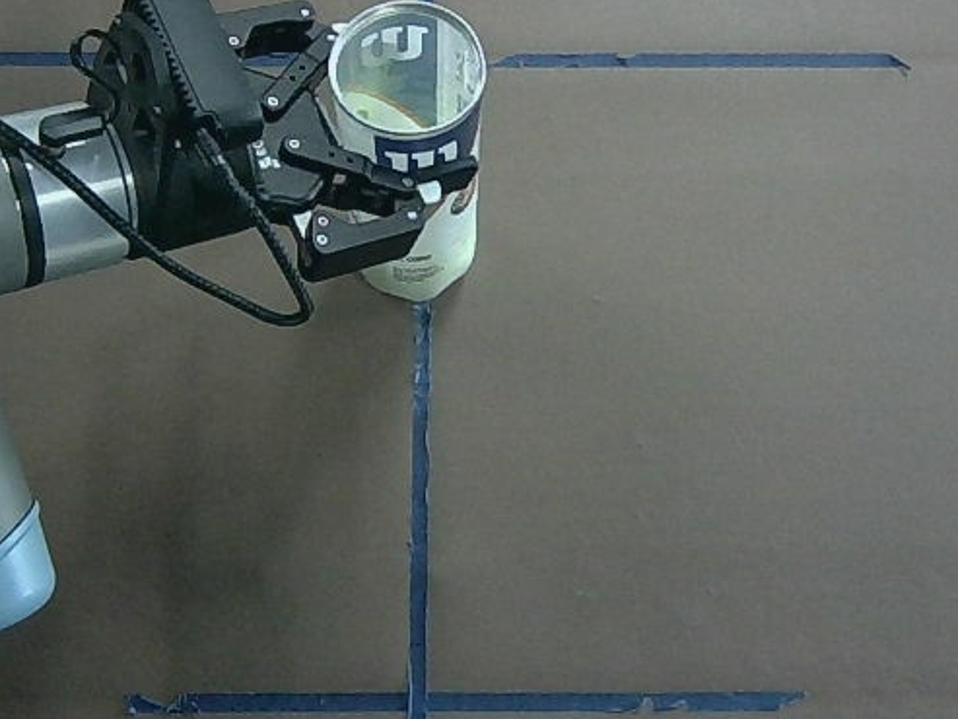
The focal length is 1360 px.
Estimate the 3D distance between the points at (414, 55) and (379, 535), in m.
0.280
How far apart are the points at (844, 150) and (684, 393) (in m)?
0.198
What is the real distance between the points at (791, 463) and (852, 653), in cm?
11.1
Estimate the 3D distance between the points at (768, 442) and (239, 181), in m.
0.378
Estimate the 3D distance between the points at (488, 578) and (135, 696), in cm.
20.8
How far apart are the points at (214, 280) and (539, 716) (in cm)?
32.2
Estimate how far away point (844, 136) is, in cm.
88.6
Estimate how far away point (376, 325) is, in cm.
82.9
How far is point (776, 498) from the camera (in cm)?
79.6
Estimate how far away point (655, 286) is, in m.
0.848
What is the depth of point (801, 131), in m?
0.885
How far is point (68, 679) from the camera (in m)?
0.758
